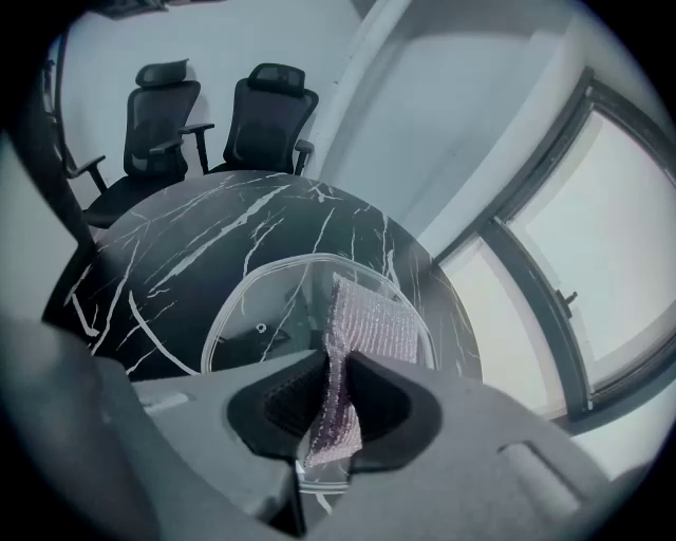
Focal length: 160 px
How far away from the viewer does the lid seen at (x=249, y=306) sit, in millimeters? 172
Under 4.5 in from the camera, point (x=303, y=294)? no
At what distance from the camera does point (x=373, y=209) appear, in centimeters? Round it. 51
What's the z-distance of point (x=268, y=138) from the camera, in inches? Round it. 31
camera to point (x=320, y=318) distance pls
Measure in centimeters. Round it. 20
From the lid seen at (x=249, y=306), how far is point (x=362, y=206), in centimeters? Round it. 44
